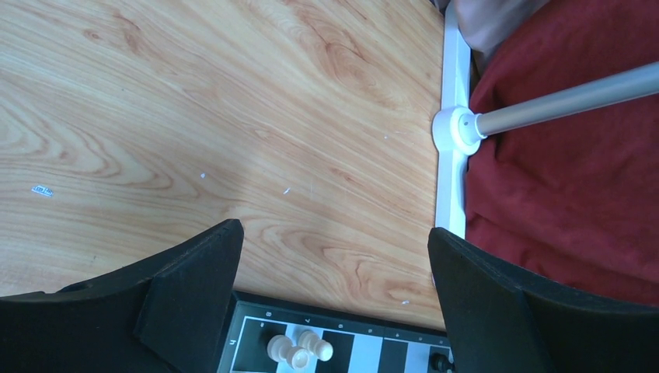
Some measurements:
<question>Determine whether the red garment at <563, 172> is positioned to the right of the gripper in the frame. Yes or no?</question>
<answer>Yes.</answer>
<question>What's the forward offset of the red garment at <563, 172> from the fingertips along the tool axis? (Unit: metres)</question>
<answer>Estimated 0.158 metres.</answer>
